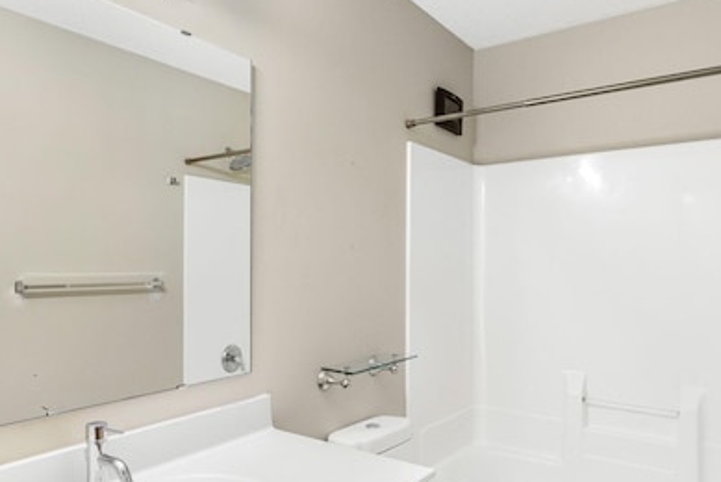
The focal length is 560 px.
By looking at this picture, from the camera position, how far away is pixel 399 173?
238 cm

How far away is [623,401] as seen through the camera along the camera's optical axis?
2.64 m

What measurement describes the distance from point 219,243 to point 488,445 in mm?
1995

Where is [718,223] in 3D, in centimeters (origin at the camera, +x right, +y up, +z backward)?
(150, 7, -252)

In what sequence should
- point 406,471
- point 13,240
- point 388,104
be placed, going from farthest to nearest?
1. point 388,104
2. point 406,471
3. point 13,240

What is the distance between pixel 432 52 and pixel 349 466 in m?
1.99

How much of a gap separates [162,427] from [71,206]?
22.3 inches

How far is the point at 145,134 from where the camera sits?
1.37 meters

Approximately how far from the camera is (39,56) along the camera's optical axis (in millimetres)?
1160

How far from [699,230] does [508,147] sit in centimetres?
93

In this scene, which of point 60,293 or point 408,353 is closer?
point 60,293

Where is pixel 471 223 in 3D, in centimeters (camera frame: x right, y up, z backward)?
(57, 9, -303)

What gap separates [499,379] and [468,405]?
0.21 m

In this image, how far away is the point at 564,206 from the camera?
284 centimetres

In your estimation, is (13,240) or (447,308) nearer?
(13,240)

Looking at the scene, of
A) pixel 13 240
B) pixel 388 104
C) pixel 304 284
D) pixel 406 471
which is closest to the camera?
pixel 13 240

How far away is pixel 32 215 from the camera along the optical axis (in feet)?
3.68

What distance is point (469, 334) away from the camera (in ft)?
9.71

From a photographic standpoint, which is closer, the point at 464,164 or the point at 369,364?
the point at 369,364

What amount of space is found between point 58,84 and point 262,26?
0.70m

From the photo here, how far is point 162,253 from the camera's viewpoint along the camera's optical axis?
1.40 m

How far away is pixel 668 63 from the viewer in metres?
2.64

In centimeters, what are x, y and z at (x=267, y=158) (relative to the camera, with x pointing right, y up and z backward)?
(-29, 25, -171)
